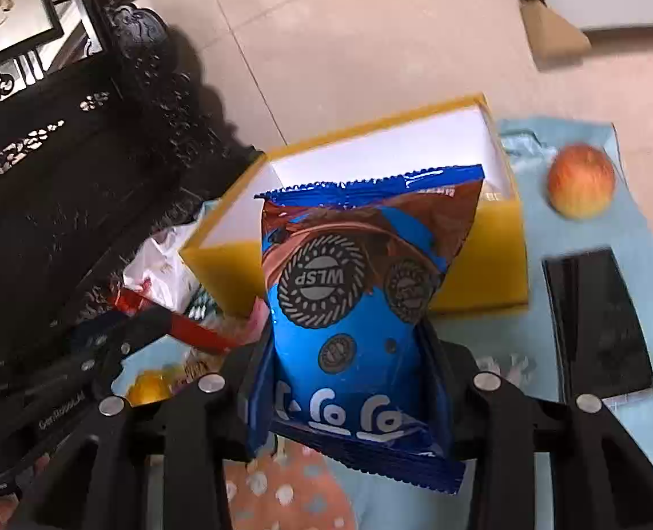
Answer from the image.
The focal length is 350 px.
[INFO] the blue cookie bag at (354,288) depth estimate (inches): 3.4
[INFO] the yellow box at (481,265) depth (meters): 0.242
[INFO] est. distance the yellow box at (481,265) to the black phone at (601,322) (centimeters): 11.5
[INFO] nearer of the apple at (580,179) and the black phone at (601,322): black phone
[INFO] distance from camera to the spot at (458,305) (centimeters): 28.0
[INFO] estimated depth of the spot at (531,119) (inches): 17.1
